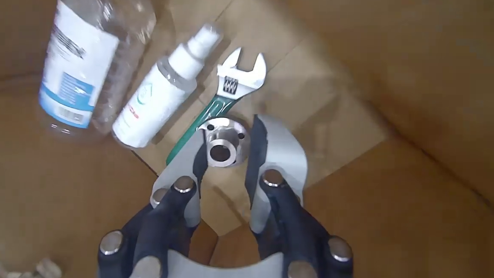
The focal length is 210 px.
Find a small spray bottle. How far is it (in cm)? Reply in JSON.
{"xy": [158, 95], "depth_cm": 17.1}
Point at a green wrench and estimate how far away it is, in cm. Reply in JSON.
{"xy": [237, 80], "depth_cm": 17.7}
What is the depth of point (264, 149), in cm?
9.8
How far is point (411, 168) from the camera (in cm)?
12.7
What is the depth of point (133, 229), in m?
0.07
